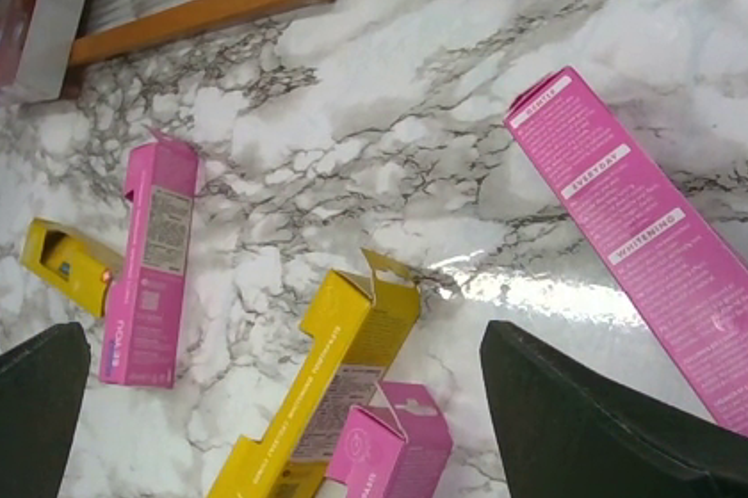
Q1. If the photo were rotated a quarter turn clockwise, would the pink carton at pixel 741,347 end up nearer the bottom or top? Answer in JSON.
A1. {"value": "bottom"}

Q2. Which edge of the photo, right or left, is the long magenta-pink carton at pixel 145,299 farther from? Answer in JSON.
A2. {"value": "right"}

